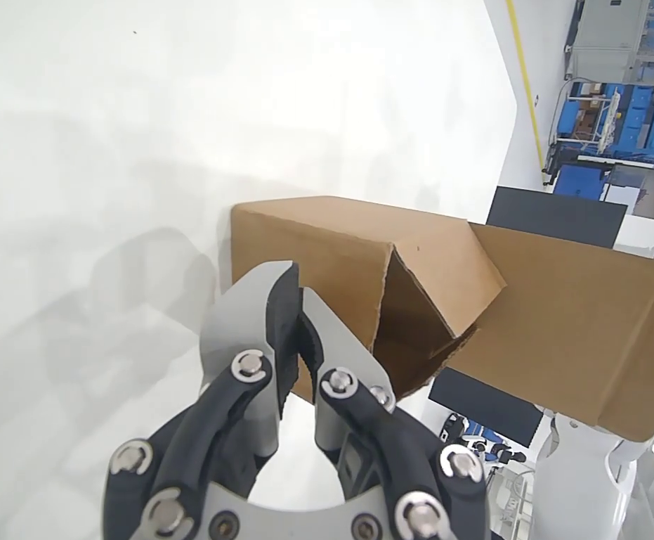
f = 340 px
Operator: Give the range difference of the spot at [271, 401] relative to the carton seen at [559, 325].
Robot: About -78 mm.
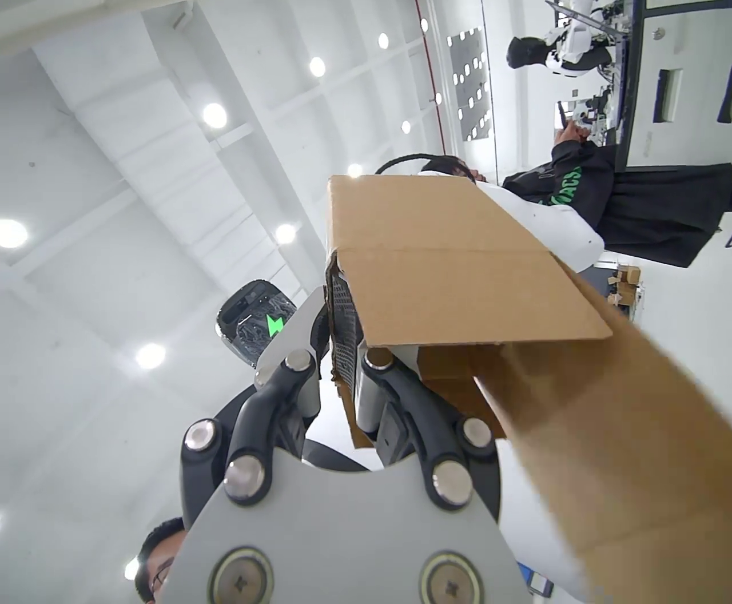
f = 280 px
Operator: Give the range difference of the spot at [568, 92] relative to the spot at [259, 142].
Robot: About 1739 mm.
